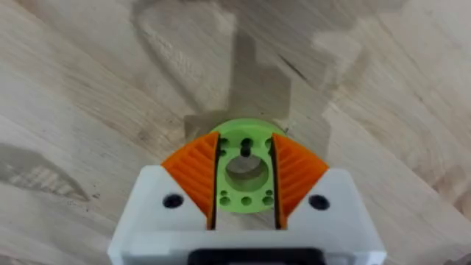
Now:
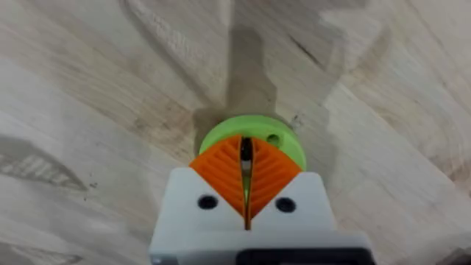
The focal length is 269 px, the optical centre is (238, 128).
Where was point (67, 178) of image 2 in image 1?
[71, 189]
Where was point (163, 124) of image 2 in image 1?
[164, 136]
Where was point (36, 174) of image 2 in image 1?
[42, 184]
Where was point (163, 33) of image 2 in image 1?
[167, 53]
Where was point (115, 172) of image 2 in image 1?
[118, 182]
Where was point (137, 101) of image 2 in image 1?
[141, 114]
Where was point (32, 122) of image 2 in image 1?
[43, 134]
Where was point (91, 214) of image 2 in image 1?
[92, 225]
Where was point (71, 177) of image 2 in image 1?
[76, 187]
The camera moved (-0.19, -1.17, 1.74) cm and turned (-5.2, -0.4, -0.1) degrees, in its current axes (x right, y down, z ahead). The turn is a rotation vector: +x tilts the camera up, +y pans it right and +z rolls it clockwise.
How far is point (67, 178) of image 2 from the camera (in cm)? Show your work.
Same point in image 1: (71, 189)
Lens distortion: small
With the camera's turn undone = (71, 189) rotated by (5.2, 0.4, 0.1) degrees = (76, 163)
Shift in y = 163 − 178 = -15 px
Pixels from centre = 163 − 128 = 35 px
Depth = (focal length × move down − pixels from centre × move ahead) ÷ shift = (269 × (-1.17) − 35 × 1.74) ÷ (-15) = (-314.73 − 60.9) ÷ (-15) = -375.63 ÷ (-15) = 25.0 cm
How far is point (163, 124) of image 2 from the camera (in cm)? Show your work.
Same point in image 1: (164, 136)
Lens distortion: small
With the camera's turn undone = (164, 136) rotated by (5.2, 0.4, 0.1) degrees = (166, 111)
Shift in y = 111 − 124 = -13 px
Pixels from centre = 111 − 128 = -17 px
Depth = (focal length × move down − pixels from centre × move ahead) ÷ shift = (269 × (-1.17) − (-17) × 1.74) ÷ (-13) = (-314.73 − (-29.58)) ÷ (-13) = -285.15 ÷ (-13) = 21.9 cm
